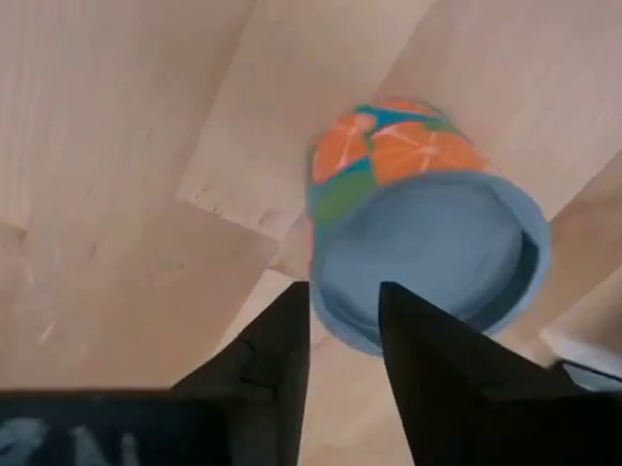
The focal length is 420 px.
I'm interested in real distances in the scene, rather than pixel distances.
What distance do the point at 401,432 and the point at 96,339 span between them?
6.95 inches

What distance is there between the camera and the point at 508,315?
0.401 feet

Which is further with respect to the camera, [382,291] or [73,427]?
[382,291]

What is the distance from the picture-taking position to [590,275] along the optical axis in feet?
0.614

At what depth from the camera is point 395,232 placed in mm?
124

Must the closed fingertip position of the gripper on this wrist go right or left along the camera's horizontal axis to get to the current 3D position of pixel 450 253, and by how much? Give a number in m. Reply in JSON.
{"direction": "right", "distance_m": 0.033}

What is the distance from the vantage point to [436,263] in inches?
4.96

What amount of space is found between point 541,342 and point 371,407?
0.307 ft

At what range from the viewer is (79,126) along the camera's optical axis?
0.134 m

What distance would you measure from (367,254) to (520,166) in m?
0.074

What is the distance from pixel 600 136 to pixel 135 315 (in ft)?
0.642

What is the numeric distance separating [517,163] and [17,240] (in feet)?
0.621

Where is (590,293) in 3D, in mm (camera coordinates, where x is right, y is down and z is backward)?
(128, 28, -193)

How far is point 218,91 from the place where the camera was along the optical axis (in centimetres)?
13.1

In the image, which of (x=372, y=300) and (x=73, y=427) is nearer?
(x=73, y=427)

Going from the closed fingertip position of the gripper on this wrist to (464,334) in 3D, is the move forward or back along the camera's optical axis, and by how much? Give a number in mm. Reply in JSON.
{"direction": "back", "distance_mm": 33}

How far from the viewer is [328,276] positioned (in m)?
0.118

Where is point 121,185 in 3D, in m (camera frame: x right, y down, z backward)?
(-0.067, -0.017, -0.147)

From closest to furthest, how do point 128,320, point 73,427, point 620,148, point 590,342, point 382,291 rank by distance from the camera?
point 73,427 → point 382,291 → point 620,148 → point 128,320 → point 590,342

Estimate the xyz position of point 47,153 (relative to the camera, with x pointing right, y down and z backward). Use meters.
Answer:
(-0.089, -0.027, -0.138)

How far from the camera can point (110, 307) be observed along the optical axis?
178 millimetres

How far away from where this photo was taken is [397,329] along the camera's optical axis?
0.090m

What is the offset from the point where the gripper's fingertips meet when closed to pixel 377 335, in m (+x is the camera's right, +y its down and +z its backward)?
(0.011, 0.011, -0.011)

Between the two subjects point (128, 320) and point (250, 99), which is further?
point (128, 320)

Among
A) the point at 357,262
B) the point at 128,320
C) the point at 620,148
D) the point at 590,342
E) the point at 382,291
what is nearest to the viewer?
the point at 382,291

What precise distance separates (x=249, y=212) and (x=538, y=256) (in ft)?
0.314

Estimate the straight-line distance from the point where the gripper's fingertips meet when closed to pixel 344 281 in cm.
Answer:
1.3
